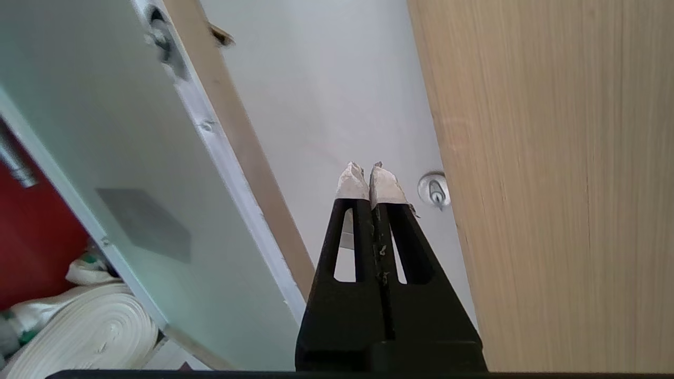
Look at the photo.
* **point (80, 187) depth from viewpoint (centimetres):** 53
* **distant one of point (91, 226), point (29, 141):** point (91, 226)
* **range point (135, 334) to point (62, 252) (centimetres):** 23
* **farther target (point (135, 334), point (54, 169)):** point (135, 334)
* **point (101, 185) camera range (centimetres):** 46
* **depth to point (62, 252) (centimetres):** 70
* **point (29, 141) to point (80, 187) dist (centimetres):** 10
